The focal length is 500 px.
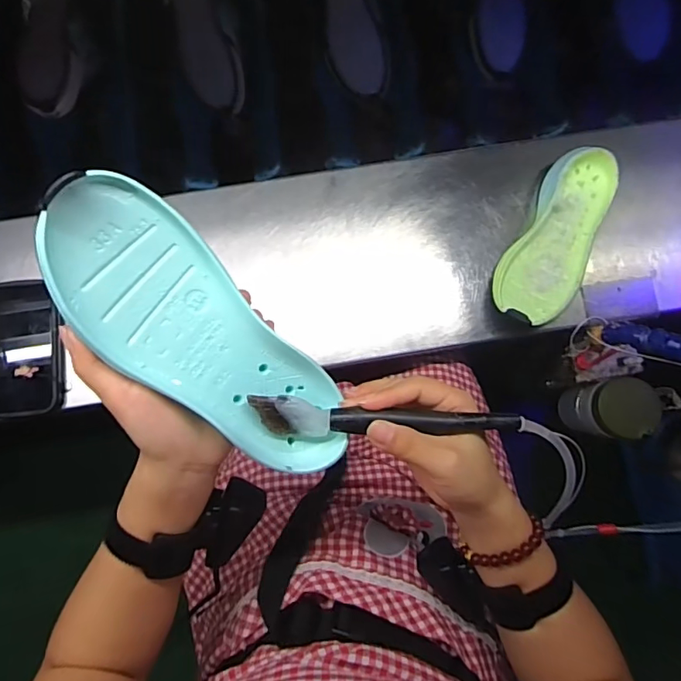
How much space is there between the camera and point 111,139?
0.70 m

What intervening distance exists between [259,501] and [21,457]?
5.583 ft

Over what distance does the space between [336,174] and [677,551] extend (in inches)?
44.63

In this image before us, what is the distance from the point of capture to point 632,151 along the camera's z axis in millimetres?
606

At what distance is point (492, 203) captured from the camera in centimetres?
60.9

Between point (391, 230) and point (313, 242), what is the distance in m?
0.10

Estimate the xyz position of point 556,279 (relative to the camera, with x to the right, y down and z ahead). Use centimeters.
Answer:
(25.0, -7.0, 57.5)

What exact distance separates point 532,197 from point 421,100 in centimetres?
21.9

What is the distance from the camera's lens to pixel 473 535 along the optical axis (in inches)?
14.19

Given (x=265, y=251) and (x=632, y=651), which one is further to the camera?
(x=632, y=651)

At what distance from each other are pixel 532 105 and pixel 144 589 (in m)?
0.76

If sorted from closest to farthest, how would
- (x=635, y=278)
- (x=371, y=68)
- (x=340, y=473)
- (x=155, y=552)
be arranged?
(x=155, y=552) → (x=340, y=473) → (x=635, y=278) → (x=371, y=68)

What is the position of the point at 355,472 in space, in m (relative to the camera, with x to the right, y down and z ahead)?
(0.017, 0.146, 0.549)

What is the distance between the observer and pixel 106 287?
285 mm

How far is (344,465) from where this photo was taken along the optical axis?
54.6 cm

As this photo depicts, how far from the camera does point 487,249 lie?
59.9 cm

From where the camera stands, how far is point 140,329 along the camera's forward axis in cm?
29.8

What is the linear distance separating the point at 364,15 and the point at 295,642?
71.3 centimetres

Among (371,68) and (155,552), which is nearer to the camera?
(155,552)

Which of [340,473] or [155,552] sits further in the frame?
[340,473]

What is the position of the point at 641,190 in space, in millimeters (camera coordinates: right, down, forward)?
(362, -180, 599)

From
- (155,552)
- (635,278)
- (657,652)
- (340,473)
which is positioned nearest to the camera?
(155,552)

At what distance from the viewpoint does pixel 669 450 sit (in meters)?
1.08
